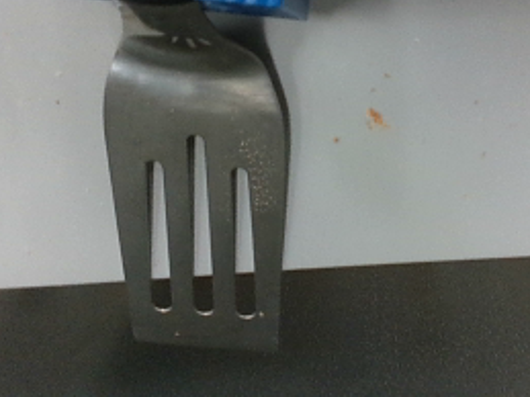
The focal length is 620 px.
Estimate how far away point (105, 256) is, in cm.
16.7
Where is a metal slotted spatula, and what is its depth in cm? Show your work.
Pixel: (187, 91)
Edge pixels: (107, 138), (282, 106)
Span in the image = √((282 - 107)² + (138 - 106)²) = 178 px
Real span ≈ 4.2 cm
Distance from the camera = focal length · real span / span in the image = 620 · 4.2 / 178 = 14.6 cm
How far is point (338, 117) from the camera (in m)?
0.143
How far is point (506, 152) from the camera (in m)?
0.143
